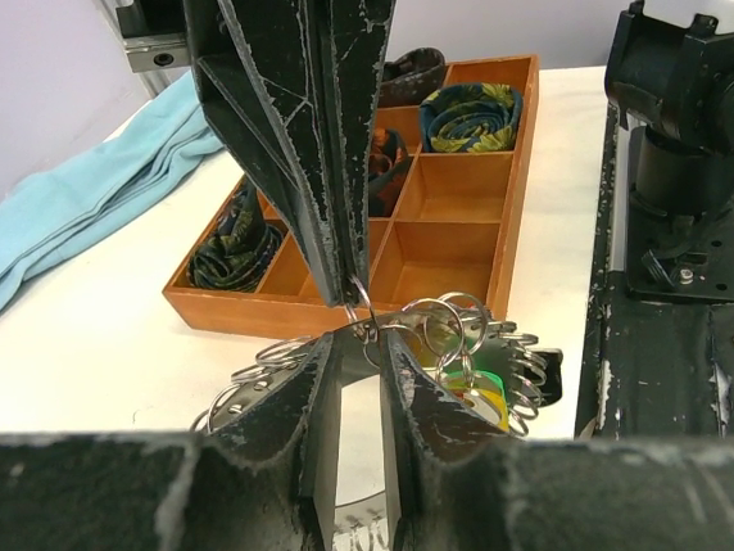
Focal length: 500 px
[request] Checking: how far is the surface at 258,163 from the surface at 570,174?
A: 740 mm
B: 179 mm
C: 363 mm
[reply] C
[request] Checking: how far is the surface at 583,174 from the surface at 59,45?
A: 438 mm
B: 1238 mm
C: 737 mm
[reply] C
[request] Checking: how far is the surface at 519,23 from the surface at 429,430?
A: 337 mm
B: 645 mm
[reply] B
